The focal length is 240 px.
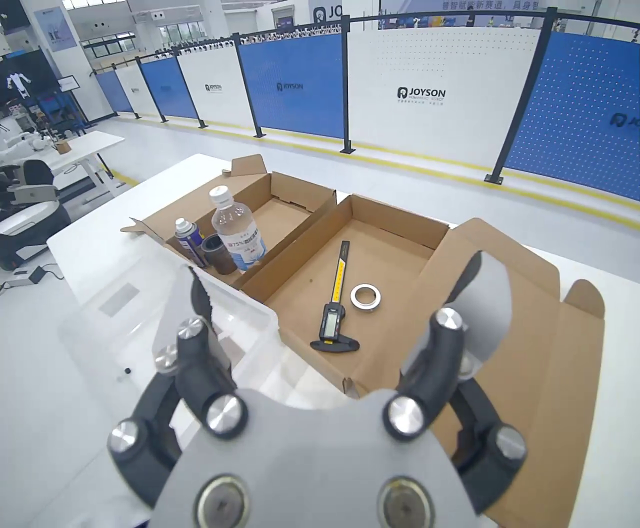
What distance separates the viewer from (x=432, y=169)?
2236 millimetres

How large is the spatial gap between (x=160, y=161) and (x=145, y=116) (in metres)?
3.14

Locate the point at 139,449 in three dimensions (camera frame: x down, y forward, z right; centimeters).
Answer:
(5.2, 5.9, -4.8)

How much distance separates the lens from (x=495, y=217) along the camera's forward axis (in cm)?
170.4

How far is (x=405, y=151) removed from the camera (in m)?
2.43

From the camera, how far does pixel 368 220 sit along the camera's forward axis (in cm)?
53.2

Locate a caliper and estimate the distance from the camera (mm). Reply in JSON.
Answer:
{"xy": [333, 301], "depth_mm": 407}

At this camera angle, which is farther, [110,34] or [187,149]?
[110,34]

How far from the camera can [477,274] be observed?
0.09m

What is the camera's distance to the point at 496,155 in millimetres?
1957

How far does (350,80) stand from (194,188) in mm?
2214

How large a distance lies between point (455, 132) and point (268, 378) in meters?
2.46

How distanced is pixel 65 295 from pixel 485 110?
3201 millimetres

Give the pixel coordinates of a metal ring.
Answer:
(365, 297)

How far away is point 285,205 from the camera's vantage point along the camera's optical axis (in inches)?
24.87

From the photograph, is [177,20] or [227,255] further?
[177,20]

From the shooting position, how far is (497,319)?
7.8 centimetres

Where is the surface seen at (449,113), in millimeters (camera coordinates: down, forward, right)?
(-1202, 1964, 1105)

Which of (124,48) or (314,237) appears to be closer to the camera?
(314,237)
